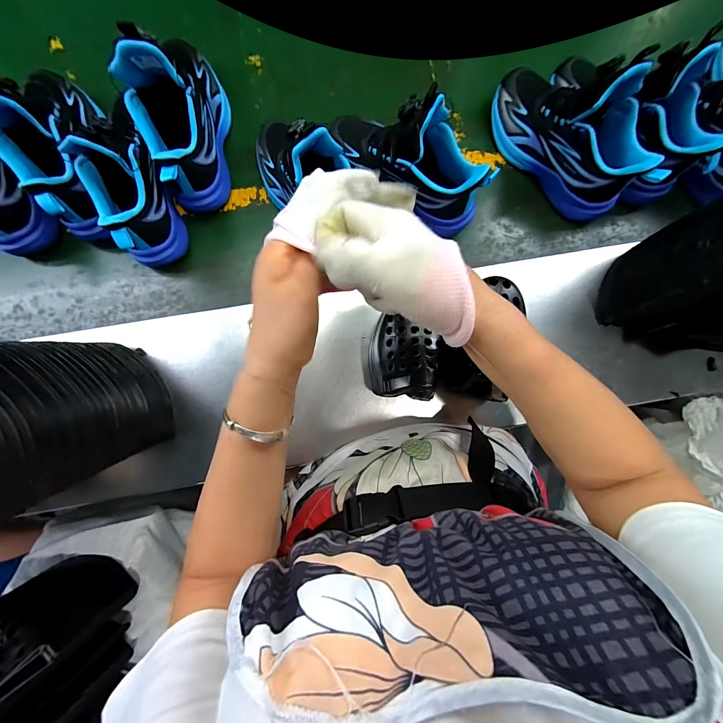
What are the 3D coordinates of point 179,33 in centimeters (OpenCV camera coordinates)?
(-31.7, -57.1, 53.4)

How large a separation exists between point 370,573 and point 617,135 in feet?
2.014

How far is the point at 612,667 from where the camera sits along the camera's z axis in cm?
13.0

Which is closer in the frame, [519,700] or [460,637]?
[519,700]

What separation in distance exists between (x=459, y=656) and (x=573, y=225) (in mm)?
590

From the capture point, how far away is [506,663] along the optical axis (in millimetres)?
130

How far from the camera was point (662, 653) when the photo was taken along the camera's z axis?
0.430 ft

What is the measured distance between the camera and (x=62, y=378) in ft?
0.958

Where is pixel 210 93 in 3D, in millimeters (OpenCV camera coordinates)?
(-222, -394, 450)

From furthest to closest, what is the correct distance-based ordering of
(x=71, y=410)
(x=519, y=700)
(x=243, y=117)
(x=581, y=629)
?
(x=243, y=117), (x=71, y=410), (x=581, y=629), (x=519, y=700)

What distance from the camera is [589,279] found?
47.3 cm

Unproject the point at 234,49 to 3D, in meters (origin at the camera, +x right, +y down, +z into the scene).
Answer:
(-0.221, -0.544, 0.534)

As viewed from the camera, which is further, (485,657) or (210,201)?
(210,201)

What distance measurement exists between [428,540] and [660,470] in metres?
0.184

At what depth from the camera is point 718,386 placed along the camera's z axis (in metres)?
0.462

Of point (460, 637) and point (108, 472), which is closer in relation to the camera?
point (460, 637)

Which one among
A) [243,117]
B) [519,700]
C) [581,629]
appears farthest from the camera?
[243,117]

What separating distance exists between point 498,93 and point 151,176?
52.0cm

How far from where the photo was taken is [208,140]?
0.422 m

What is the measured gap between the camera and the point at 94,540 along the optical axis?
42.3 cm

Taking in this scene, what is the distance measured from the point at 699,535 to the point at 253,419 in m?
0.292

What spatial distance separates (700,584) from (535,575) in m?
0.090

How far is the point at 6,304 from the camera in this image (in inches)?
17.85
